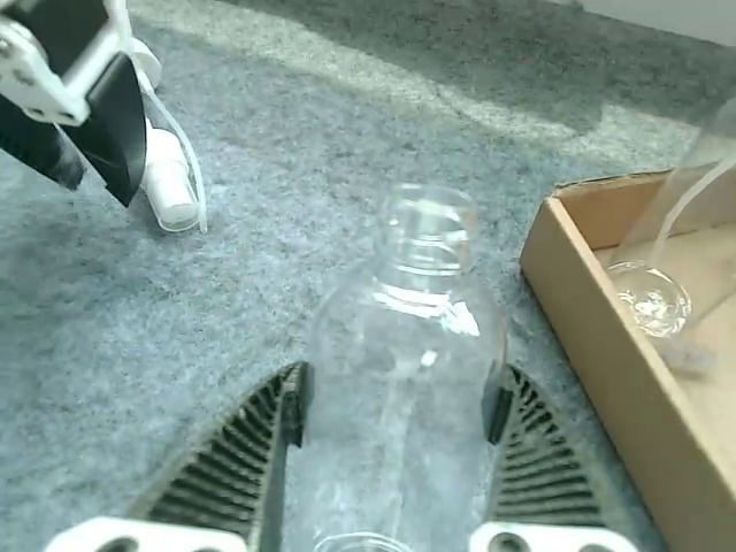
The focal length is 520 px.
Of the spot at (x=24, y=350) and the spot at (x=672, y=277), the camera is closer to the spot at (x=24, y=350).
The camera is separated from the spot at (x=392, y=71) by 30.1 centimeters.
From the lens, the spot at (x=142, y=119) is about 17.6 centimeters away.
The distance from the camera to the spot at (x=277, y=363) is 18.9 centimeters.
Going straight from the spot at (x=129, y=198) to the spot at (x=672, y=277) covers 22.6 centimeters.
